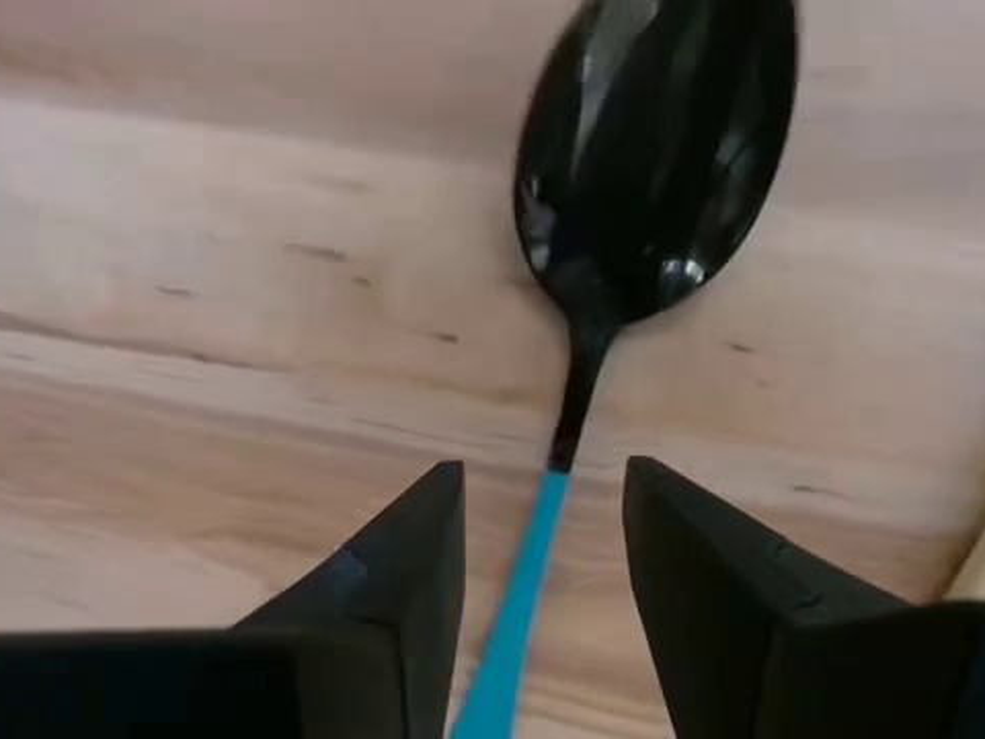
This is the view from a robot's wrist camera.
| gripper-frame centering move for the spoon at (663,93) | 1.8 cm right, 6.0 cm up |
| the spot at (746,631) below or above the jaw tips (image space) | below |
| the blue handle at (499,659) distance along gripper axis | 2.4 cm |
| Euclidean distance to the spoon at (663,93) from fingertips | 6.5 cm |
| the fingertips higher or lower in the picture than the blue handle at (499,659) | higher |
